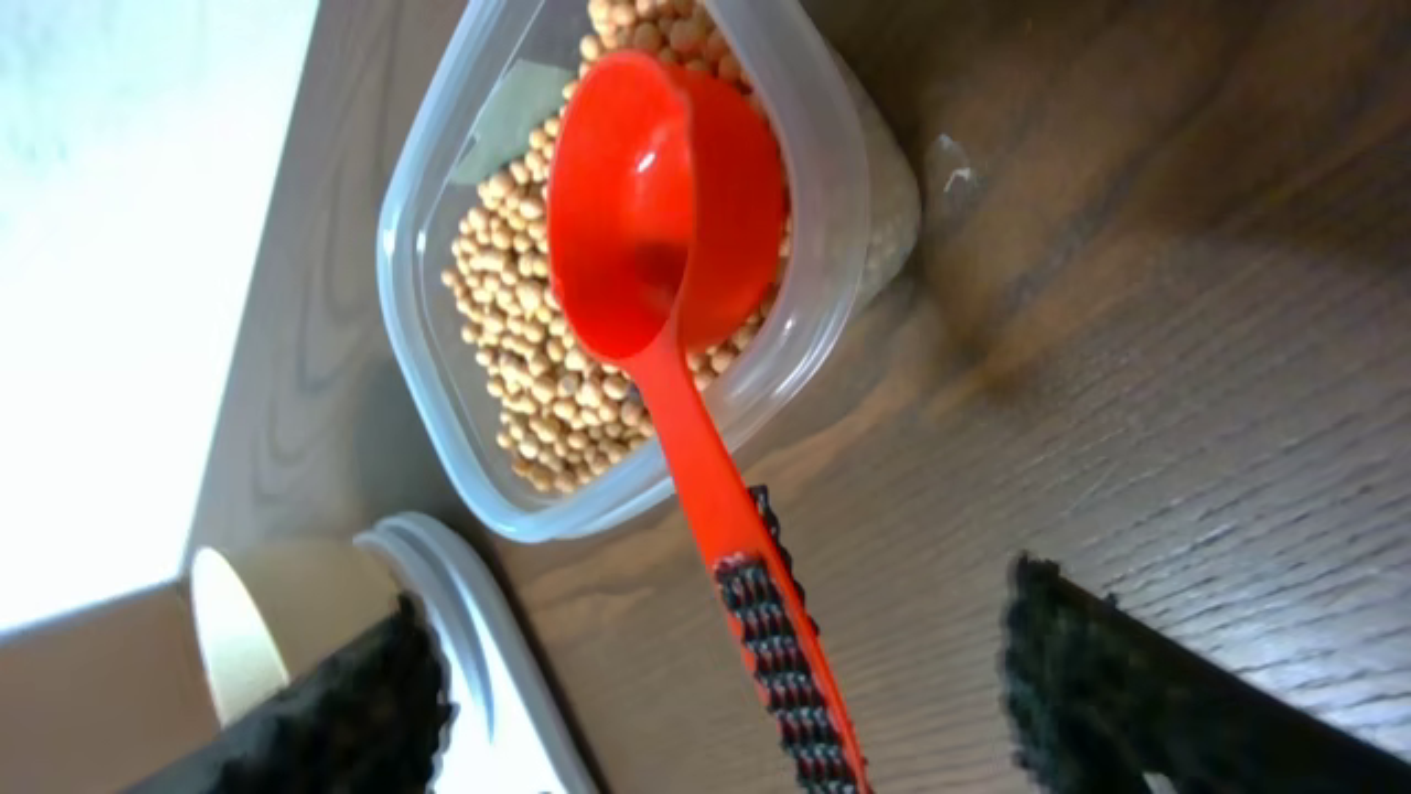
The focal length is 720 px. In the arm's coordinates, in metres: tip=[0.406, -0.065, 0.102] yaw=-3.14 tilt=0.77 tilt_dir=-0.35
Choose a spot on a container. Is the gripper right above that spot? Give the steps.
Container: at (508, 69)
Spot straight below the gripper: (1009, 472)
Error right in the image ≈ -0.108 m
Error up in the image ≈ 0.099 m
Image right, in the arm's axes = (cos(yaw), sin(yaw)) = (cos(-3.14), sin(-3.14)) = (-1.000, -0.002)
Image up, in the arm's axes = (-sin(yaw), cos(yaw)) = (0.002, -1.000)
Move = error right × image right + error up × image up = -0.108 × (-1.000, -0.002) + 0.099 × (0.002, -1.000) = (0.108, -0.099) m
Goal = tip + move = (0.406, -0.065) + (0.108, -0.099) = (0.514, -0.164) m
Length of the move = √(0.108² + (-0.099)²) = 0.147 m
Lined up (within 0.02 m)? 0.147 ≥ 0.02, so no
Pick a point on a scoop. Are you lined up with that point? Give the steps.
Scoop: at (664, 175)
Spot straight below the gripper: (1009, 472)
Error right in the image ≈ -0.067 m
Error up in the image ≈ 0.071 m
Image right, in the arm's axes = (cos(yaw), sin(yaw)) = (cos(-3.14), sin(-3.14)) = (-1.000, -0.002)
Image up, in the arm's axes = (-sin(yaw), cos(yaw)) = (0.002, -1.000)
Move = error right × image right + error up × image up = -0.067 × (-1.000, -0.002) + 0.071 × (0.002, -1.000) = (0.067, -0.071) m
Goal = tip + move = (0.406, -0.065) + (0.067, -0.071) = (0.473, -0.136) m
Length of the move = √(0.067² + (-0.071)²) = 0.098 m
Lined up (within 0.02 m)? 0.098 ≥ 0.02, so no
